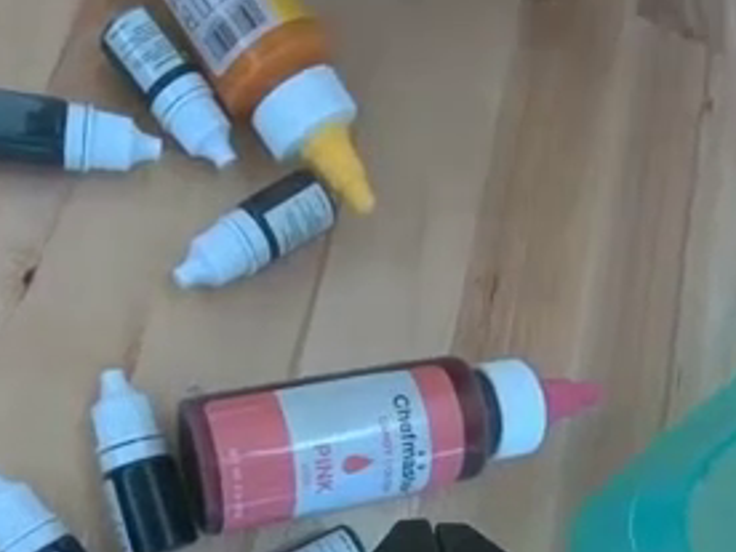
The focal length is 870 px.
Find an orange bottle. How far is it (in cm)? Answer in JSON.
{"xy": [254, 30], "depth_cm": 23.1}
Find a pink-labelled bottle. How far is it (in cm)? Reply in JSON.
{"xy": [321, 444], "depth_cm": 21.2}
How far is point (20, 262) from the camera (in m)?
0.233
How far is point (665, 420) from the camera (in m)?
0.284
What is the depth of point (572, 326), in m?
0.280
